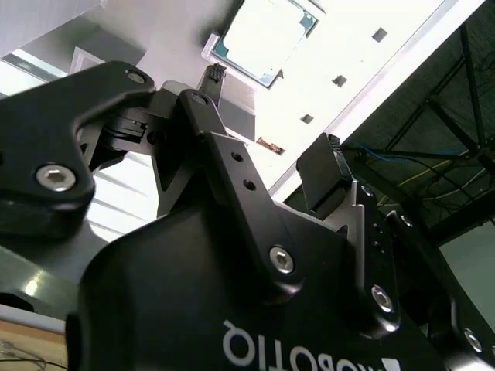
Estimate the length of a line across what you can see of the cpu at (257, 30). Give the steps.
Actual size: about 4.5 cm
Opposite edges: (236, 15), (292, 55)
Apparent size = sqrt((292 - 236)^2 + (55 - 15)^2) = 69 px
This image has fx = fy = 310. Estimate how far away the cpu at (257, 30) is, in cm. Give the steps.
Depth = focal length * actual size / apparent size = 310 * 4.5 / 69 = 20.2 cm
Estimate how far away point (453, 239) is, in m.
1.209
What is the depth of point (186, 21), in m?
0.204
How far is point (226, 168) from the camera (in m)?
0.085
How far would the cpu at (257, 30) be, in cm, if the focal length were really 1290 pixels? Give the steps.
Depth = focal length * actual size / apparent size = 1290 * 4.5 / 69 = 84.1 cm
